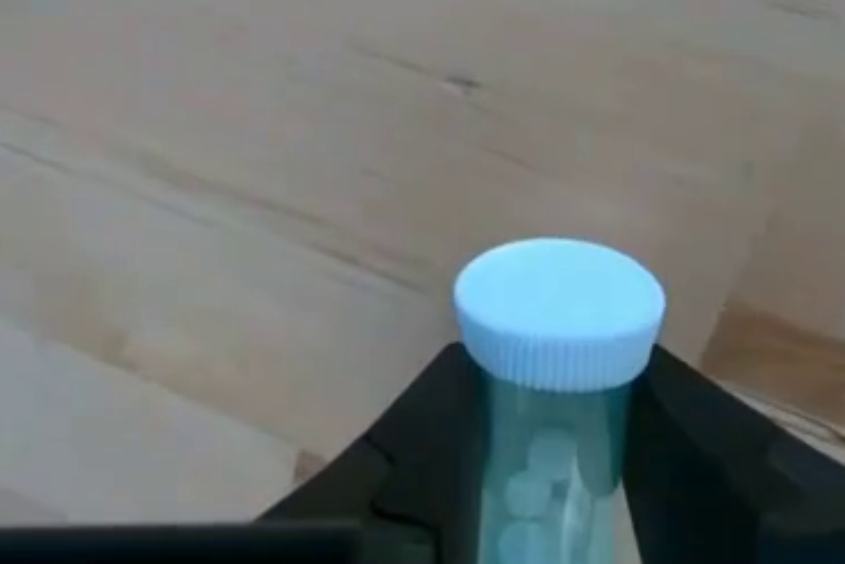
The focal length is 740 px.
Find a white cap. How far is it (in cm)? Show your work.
Pixel: (559, 310)
Edges: (457, 316), (662, 316)
Apparent size = 662 - 457 = 205 px
True size ≈ 2.5 cm
Distance from the camera = focal length × true size / apparent size = 740 × 2.5 / 205 = 9.0 cm
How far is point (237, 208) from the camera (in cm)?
11.9
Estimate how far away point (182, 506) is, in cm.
14.6
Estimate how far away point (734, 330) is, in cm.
10.6
